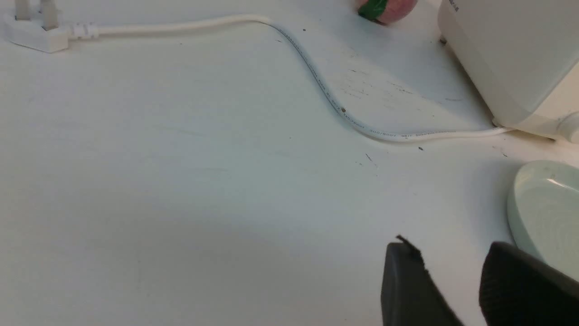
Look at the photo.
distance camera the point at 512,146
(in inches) 14.8 inches
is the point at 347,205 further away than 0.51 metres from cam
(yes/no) no
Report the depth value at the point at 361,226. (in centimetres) 24.5 centimetres
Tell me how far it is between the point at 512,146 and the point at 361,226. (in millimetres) 214 millimetres
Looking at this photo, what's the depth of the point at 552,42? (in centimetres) 32.3 centimetres
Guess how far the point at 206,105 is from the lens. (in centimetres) 26.7 centimetres
